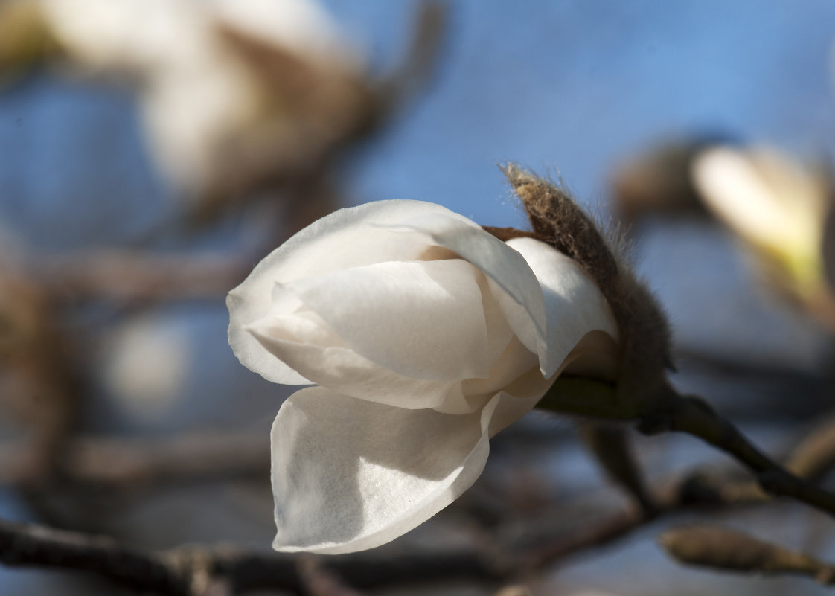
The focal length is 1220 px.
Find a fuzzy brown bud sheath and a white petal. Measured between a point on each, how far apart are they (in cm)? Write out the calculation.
Fuzzy brown bud sheath: at (607, 277), depth: about 14.0 cm
White petal: at (316, 260), depth: about 13.0 cm
Offset across the image: about 3.3 cm
Depth offset = 14.0 - 13.0 = 1.0 cm
Straight-line distance = sqrt(offset across the image^2 + depth offset^2) = sqrt(3.3^2 + 1.0^2) = 3.4 cm
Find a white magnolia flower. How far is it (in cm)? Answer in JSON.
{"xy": [404, 361], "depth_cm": 12.4}
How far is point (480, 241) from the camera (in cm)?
12.4
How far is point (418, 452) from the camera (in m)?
0.13
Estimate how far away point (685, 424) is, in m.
0.15
